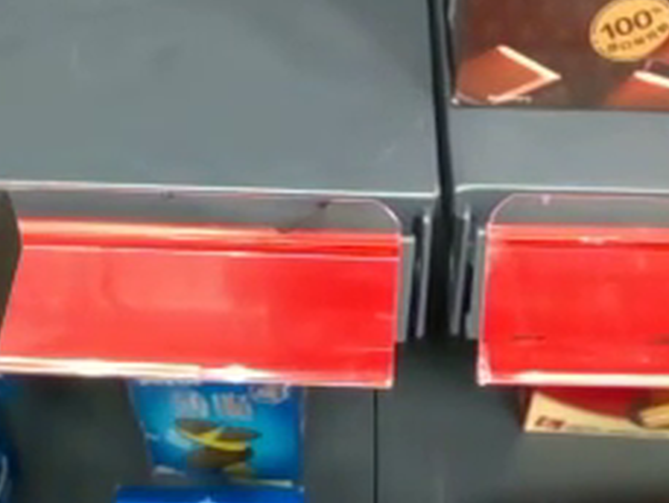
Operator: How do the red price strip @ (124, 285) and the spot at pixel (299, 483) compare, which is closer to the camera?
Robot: Should be the red price strip @ (124, 285).
